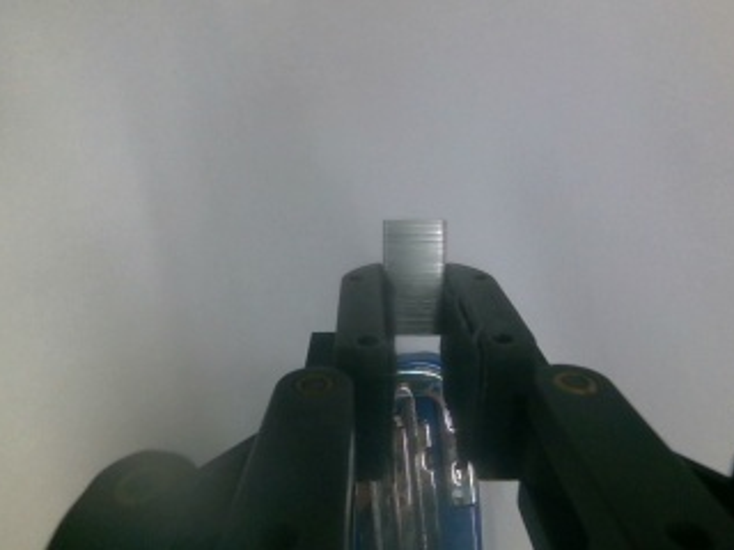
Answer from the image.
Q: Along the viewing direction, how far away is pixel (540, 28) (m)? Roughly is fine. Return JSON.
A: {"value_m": 0.20}
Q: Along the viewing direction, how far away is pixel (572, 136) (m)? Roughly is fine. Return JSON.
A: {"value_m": 0.19}
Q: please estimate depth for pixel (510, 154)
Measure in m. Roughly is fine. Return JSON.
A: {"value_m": 0.19}
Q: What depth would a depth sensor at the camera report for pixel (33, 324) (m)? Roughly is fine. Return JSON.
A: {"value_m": 0.19}
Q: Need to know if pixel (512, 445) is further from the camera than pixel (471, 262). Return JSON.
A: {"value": false}
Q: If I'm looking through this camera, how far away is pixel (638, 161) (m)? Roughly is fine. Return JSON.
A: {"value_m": 0.19}
